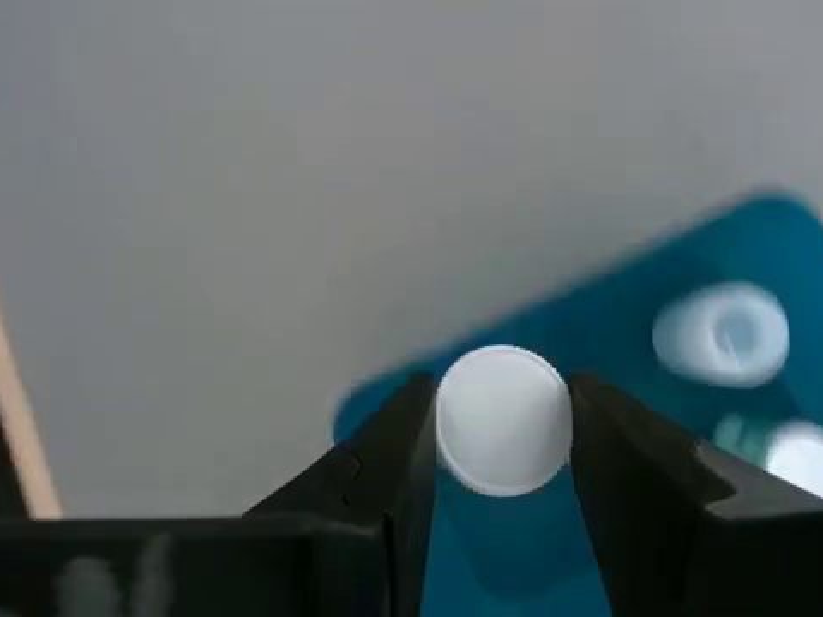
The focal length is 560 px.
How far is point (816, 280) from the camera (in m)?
0.214
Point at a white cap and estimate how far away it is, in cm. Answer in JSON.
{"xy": [501, 401], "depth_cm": 9.7}
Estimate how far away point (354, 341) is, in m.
0.269
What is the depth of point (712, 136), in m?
0.260
